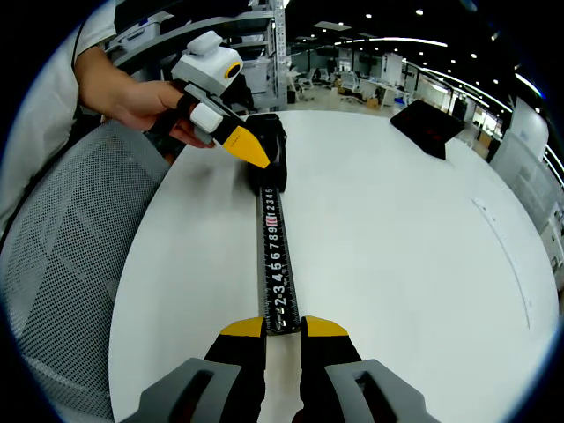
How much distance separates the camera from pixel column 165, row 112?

It's 6.5 inches away.

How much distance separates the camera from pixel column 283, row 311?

It's 4.5 inches away.

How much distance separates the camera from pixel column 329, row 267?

It's 6.2 inches away.

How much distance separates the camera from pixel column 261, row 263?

It's 6.4 inches away.

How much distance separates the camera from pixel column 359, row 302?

It's 5.3 inches away.

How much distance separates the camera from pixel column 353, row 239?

It's 6.9 inches away.

